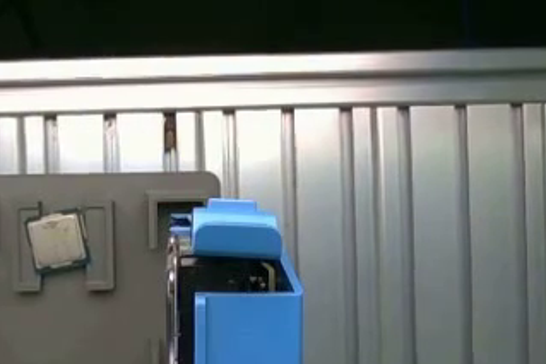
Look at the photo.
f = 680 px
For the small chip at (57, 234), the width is 3.4 cm.
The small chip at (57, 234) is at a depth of 43.3 cm.
